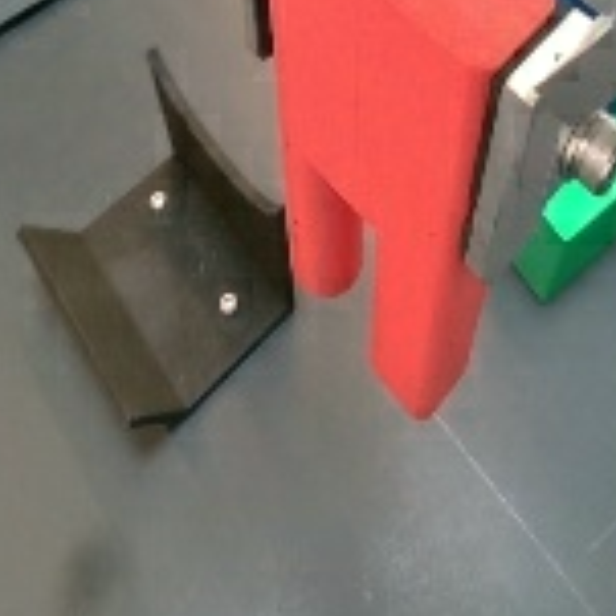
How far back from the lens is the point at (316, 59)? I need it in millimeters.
138 mm.
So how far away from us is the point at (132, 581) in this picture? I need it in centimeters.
32.8 cm.
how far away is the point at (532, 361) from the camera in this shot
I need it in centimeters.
36.0 cm.
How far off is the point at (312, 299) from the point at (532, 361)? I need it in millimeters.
130 mm.
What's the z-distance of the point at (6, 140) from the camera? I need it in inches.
17.5 in.
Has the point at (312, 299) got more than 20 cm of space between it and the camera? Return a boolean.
True
